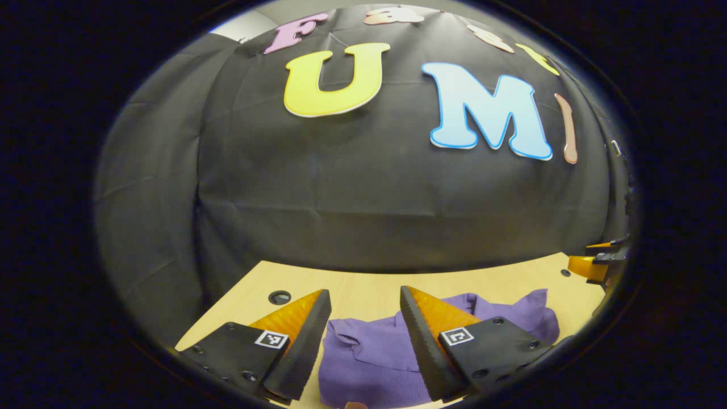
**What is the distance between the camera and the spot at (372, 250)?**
511 mm

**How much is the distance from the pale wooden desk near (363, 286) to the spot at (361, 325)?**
145 mm

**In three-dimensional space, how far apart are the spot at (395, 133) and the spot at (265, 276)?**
593 mm

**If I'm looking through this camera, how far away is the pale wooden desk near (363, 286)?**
449 mm

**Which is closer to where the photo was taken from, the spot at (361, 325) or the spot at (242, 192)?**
The spot at (361, 325)

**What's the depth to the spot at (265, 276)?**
458 mm

